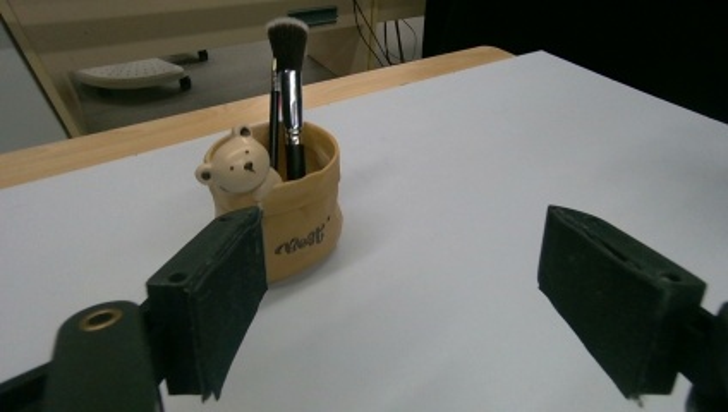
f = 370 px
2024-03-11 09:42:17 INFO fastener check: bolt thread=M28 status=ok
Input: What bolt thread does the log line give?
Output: The log line gives the bolt thread as M28.
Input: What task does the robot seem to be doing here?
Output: The open gripper seems to be reaching toward the items on the table, perhaps to pick one up.
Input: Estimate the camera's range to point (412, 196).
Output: around 314 mm
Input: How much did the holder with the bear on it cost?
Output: Can't tell from the photo.
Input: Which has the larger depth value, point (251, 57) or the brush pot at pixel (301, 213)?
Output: point (251, 57)
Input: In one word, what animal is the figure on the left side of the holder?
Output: Bear
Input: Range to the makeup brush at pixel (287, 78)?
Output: around 229 mm
